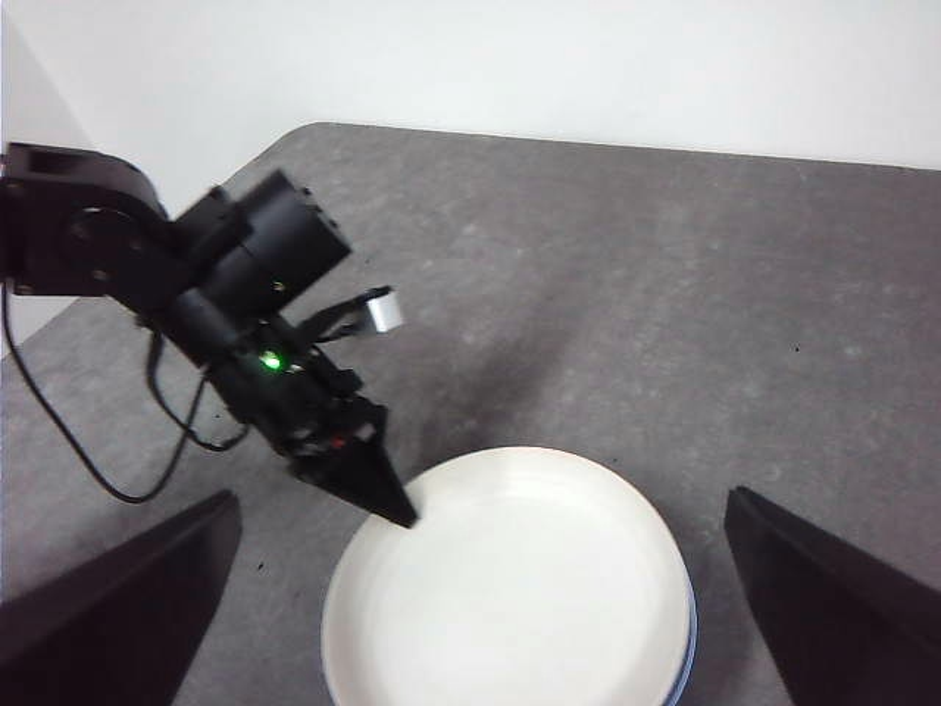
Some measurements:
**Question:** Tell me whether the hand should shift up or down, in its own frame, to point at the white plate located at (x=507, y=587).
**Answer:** Down.

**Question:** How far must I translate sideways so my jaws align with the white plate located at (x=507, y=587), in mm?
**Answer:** 15mm to the right.

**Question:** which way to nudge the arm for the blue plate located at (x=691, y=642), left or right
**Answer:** Right.

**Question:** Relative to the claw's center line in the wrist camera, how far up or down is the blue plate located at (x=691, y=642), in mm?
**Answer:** 190mm down.

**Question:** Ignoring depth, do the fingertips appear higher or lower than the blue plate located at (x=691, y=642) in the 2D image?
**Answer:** Higher.

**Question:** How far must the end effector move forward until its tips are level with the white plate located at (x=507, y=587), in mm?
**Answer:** About 225mm.

